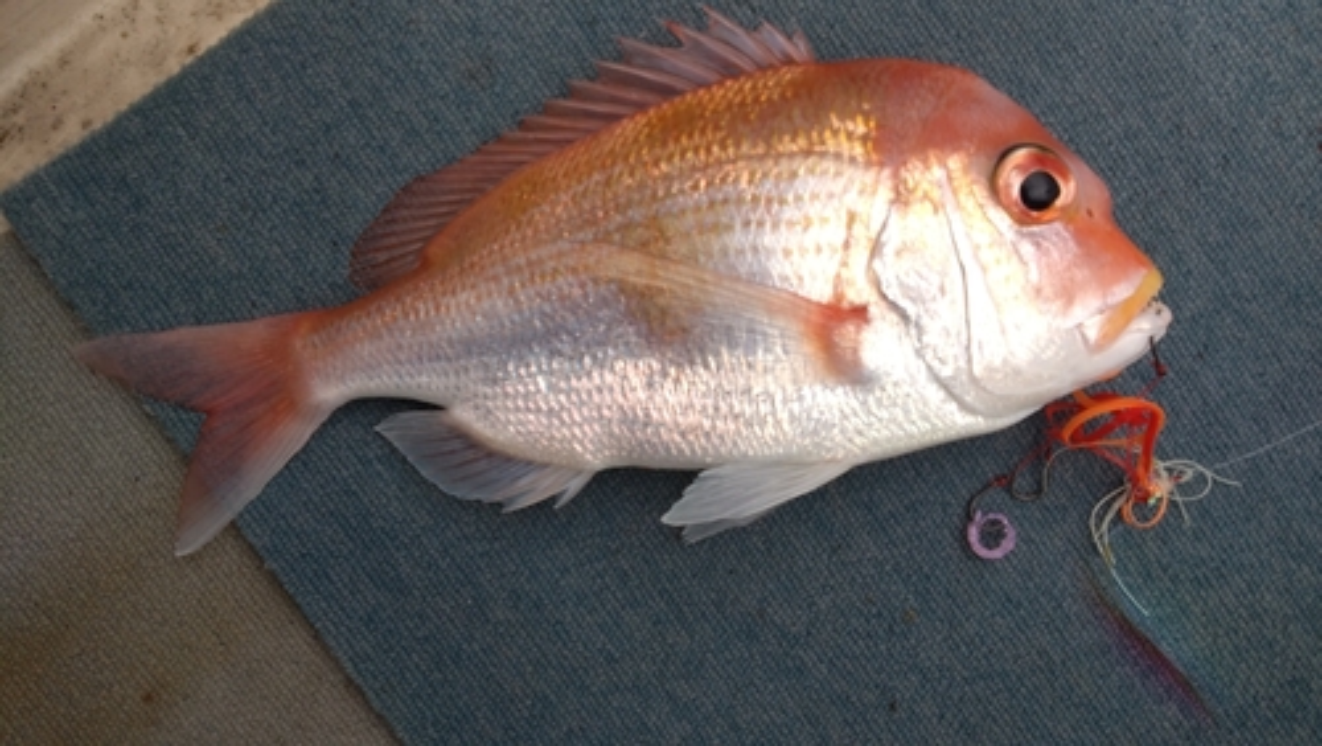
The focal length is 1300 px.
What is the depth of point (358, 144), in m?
0.526
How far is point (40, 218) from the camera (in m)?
0.528
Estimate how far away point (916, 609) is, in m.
0.519
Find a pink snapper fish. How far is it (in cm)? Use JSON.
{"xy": [688, 289], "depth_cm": 43.3}
